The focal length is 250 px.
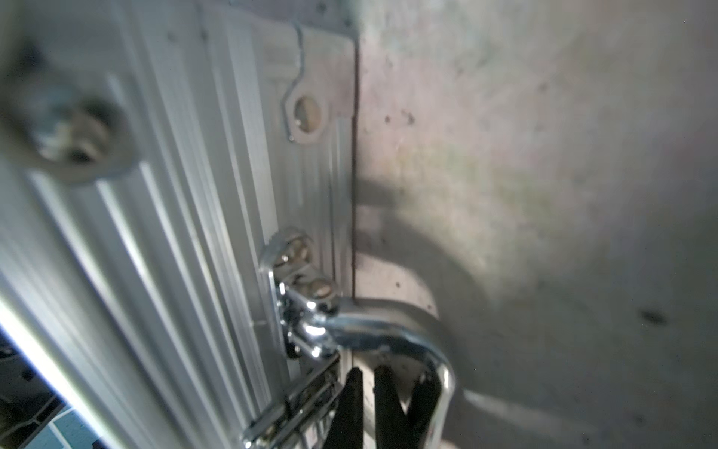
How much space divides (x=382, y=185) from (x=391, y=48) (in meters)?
0.027

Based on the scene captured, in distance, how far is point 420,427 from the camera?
0.065 metres

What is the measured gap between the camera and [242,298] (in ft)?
0.175

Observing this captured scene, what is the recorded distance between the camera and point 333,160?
2.39 inches

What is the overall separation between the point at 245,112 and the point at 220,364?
0.049 m

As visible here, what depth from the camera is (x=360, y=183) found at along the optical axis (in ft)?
0.226

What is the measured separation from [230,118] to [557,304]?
0.065 metres

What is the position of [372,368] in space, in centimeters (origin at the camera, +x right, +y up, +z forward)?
(0.5, -5.0, 9.6)

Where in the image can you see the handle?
(387, 330)

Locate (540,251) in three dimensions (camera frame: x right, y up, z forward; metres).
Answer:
(0.032, -0.004, 0.045)

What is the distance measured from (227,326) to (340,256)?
33 millimetres

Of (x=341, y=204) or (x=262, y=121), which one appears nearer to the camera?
(x=262, y=121)

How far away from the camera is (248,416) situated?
65 millimetres

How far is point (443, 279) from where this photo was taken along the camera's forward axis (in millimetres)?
61

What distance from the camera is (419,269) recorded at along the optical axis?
65 mm

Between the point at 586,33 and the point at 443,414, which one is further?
the point at 443,414

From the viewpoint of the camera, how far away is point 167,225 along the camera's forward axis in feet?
0.135
